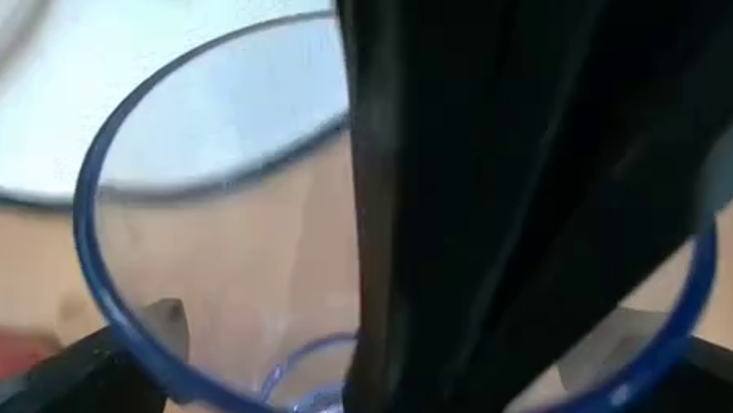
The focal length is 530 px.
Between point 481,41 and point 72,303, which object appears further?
point 72,303

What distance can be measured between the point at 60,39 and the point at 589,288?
0.265 meters

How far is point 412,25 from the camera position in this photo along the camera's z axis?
4.0 cm

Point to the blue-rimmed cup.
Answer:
(330,339)

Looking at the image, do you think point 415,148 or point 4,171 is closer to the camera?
point 415,148

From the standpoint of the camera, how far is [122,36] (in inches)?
9.35

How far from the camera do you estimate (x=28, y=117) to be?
22.8cm

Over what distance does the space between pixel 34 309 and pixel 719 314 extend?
0.901 feet

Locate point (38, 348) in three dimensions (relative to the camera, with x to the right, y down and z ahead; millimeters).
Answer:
(-126, 54, 187)

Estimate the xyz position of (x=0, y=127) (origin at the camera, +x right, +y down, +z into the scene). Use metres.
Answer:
(-0.168, -0.037, 0.227)

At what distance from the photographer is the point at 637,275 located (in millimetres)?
47

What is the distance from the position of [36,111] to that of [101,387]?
0.206 metres

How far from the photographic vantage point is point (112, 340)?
7.9cm

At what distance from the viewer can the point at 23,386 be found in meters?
0.064

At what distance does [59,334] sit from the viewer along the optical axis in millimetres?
208

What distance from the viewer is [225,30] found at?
0.778ft
